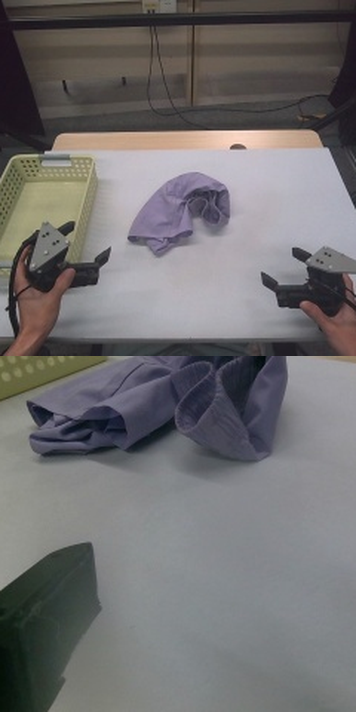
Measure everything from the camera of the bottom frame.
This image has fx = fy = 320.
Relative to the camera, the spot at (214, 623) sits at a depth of 14.9 cm.
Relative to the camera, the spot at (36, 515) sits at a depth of 23.0 cm.
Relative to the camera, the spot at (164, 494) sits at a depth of 22.6 cm.
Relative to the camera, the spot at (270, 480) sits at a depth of 22.0 cm.
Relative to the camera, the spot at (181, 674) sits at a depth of 13.5 cm.
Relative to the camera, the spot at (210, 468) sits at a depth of 24.2 cm.
